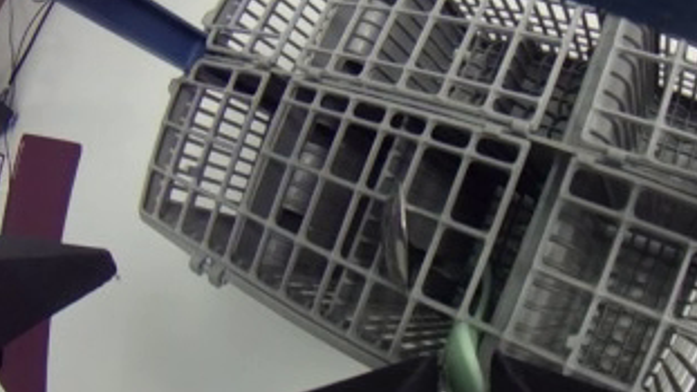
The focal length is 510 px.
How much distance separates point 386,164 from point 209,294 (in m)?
0.237

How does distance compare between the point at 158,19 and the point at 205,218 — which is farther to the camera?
the point at 205,218

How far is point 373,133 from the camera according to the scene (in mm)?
161

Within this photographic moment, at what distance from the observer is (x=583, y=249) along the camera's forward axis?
124mm

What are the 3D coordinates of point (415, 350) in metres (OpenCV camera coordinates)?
(0.017, 0.042, 0.132)

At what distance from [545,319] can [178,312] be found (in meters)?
0.307

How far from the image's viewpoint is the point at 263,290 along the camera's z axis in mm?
162

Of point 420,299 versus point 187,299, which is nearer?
point 420,299

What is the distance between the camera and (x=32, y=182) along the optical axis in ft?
1.920

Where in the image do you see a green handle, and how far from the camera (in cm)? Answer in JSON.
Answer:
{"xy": [471, 348], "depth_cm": 11.0}

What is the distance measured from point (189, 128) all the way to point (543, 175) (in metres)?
0.140

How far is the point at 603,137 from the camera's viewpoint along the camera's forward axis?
115mm

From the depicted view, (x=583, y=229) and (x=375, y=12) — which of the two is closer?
(x=583, y=229)

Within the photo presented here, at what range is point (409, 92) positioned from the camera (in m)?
0.146

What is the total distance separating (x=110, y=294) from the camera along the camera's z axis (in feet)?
1.385

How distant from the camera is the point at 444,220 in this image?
0.425ft

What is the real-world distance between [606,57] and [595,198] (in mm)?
38

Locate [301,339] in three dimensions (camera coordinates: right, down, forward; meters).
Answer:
(-0.030, 0.084, 0.296)
